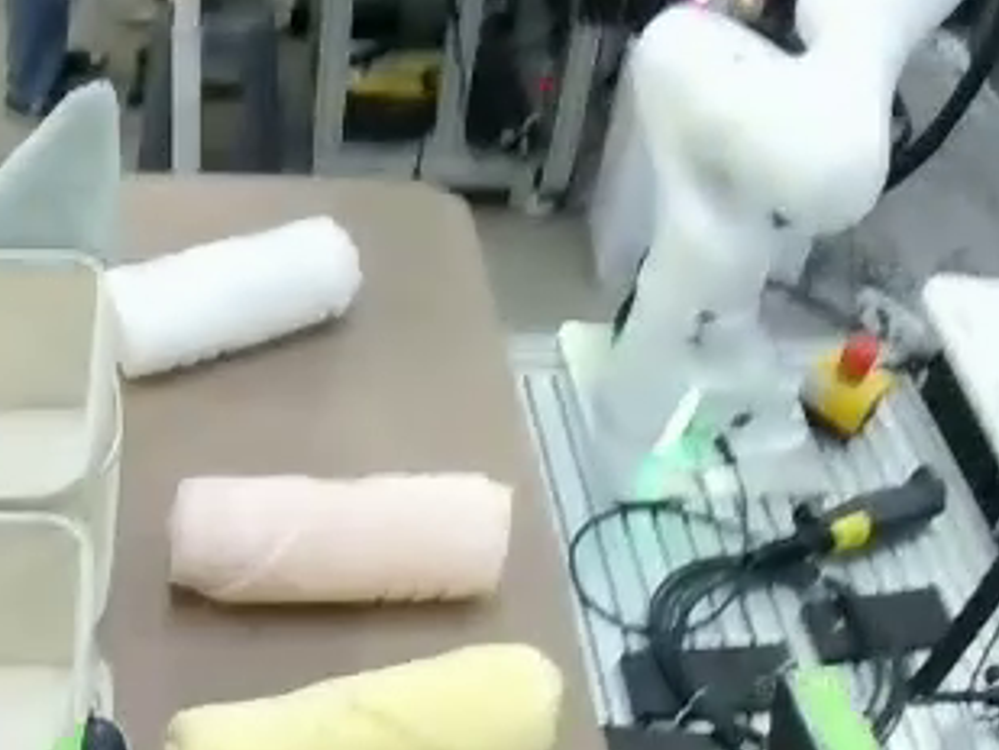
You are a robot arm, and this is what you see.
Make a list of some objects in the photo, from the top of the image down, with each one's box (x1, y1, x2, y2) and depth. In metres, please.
- white rolled towel: [107, 217, 362, 378], 0.904 m
- red emergency stop button: [837, 333, 883, 385], 1.099 m
- pink rolled towel: [171, 475, 511, 605], 0.723 m

